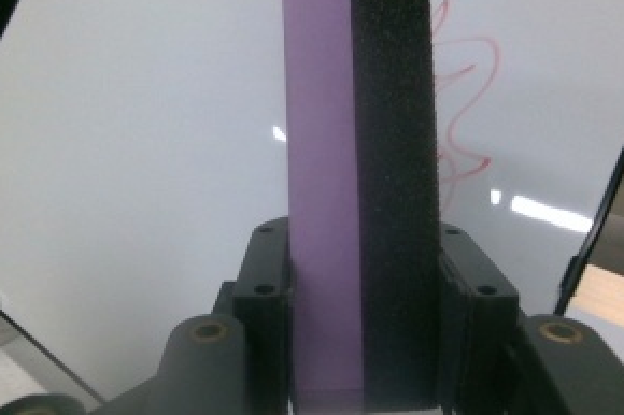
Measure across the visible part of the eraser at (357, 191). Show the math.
Real span ≈ 2.8 cm
Edge pixels: (290, 193), (436, 189)
Span in pixels = √((436 - 290)² + (193 - 189)²) = 146 px
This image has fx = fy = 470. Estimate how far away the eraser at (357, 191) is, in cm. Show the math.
Distance from the camera = focal length × real span / span in pixels = 470 × 2.8 / 146 = 9.0 cm
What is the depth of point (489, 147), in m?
0.178
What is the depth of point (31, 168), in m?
0.288
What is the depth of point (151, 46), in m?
0.268
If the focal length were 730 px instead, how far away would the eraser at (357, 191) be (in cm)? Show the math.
Distance from the camera = focal length × real span / span in pixels = 730 × 2.8 / 146 = 14.0 cm
